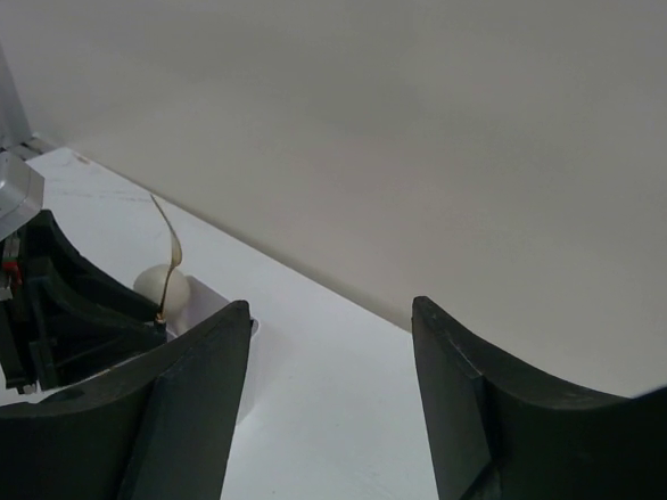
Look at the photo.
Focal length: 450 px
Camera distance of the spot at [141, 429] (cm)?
Around 7.3cm.

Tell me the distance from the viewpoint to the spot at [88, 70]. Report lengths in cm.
The spot at [88, 70] sits about 64.1cm away.

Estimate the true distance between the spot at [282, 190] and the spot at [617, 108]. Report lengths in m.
Roughly 0.371m in a straight line.

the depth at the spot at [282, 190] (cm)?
It's about 57.4cm away.

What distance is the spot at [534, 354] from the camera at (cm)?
About 51.1cm.

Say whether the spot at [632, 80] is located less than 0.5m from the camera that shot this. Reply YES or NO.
YES

